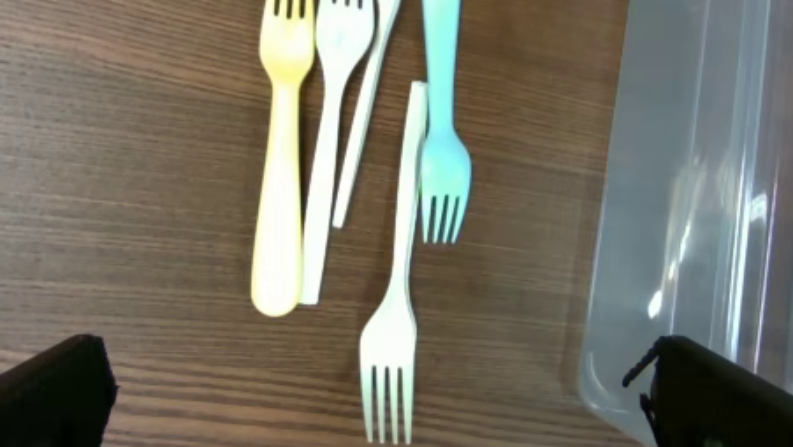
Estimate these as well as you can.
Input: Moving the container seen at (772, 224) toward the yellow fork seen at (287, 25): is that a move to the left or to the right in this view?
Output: left
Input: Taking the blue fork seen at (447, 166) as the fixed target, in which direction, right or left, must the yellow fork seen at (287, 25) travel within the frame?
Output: right
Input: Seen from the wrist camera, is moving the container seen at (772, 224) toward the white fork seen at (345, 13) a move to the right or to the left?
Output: left
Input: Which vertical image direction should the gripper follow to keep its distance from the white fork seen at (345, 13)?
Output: down
